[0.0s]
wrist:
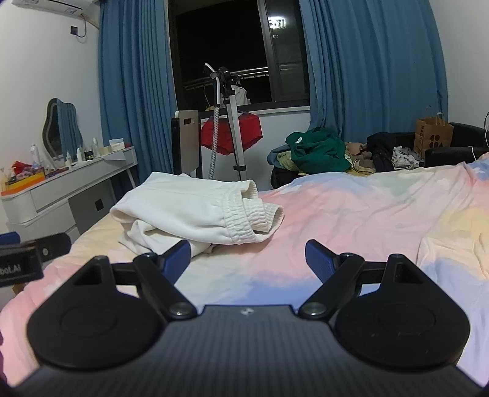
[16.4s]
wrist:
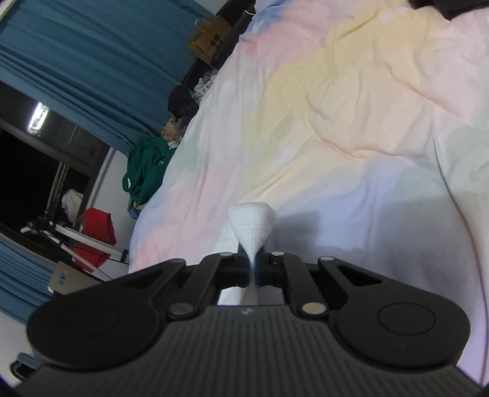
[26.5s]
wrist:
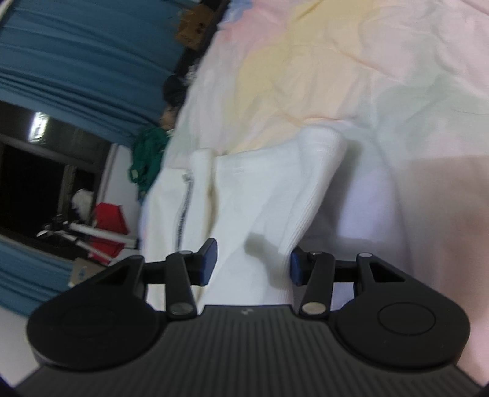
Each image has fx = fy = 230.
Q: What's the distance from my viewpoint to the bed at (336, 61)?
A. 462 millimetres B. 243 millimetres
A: B.
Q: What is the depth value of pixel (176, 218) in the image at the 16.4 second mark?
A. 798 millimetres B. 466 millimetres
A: B.
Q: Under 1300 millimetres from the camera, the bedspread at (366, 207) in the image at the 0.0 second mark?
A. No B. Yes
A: B.
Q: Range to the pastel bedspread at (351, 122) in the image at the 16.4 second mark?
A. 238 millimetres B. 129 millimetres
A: A.
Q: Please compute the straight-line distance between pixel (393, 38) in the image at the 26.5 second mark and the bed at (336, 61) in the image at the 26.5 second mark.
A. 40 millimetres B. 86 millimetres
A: B.
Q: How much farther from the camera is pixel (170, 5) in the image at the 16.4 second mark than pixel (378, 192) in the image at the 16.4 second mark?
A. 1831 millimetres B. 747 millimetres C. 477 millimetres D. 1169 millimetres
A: D.
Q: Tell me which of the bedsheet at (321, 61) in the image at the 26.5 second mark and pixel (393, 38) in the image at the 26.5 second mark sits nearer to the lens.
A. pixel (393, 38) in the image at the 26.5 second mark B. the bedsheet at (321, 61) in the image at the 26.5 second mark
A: A.
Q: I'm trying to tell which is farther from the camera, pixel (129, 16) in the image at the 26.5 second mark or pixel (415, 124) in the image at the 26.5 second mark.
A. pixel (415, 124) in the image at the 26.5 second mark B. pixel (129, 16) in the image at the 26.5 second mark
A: B.
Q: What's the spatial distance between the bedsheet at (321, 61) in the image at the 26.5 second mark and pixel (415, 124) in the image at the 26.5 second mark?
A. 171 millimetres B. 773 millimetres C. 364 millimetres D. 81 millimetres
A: A.
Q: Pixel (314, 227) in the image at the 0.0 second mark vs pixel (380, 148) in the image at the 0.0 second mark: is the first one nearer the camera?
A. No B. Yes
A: B.
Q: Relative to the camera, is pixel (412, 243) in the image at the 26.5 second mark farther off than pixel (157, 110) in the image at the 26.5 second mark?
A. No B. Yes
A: A.
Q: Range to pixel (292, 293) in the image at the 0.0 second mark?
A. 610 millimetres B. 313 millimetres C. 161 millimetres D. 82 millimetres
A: B.
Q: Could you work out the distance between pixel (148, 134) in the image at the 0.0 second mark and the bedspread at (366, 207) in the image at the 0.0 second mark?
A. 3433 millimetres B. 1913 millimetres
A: B.
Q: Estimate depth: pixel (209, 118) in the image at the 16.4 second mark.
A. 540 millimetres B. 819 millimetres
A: A.
